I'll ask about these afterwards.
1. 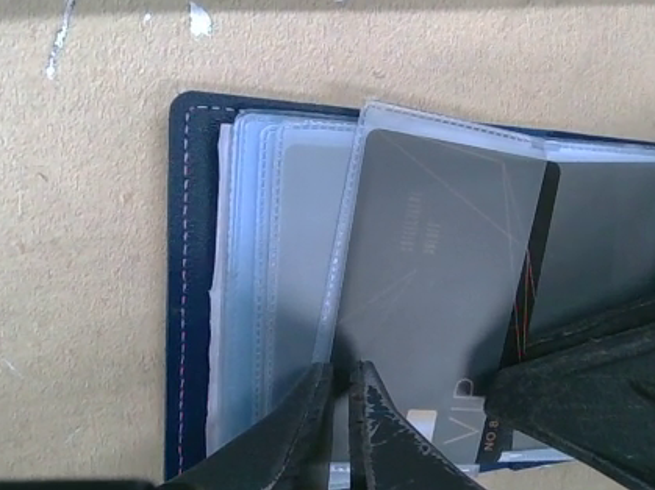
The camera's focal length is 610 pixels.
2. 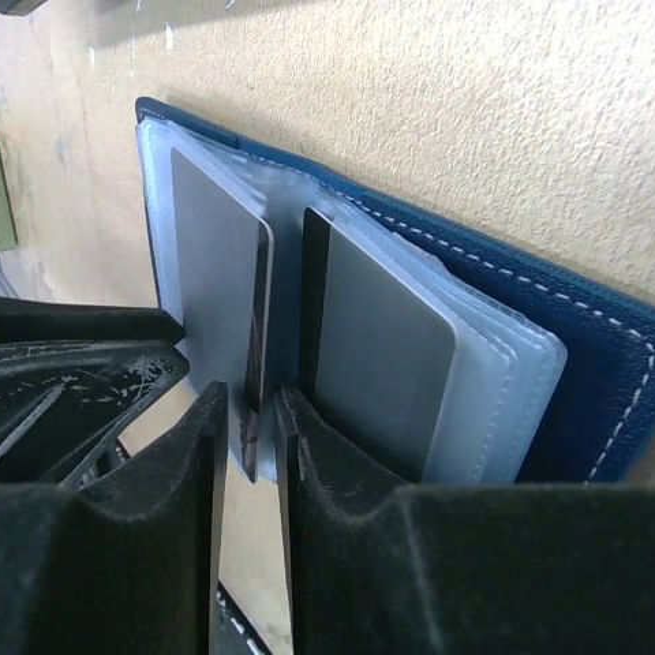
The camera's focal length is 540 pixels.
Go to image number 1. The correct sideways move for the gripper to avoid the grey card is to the left.
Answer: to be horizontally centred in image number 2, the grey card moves right.
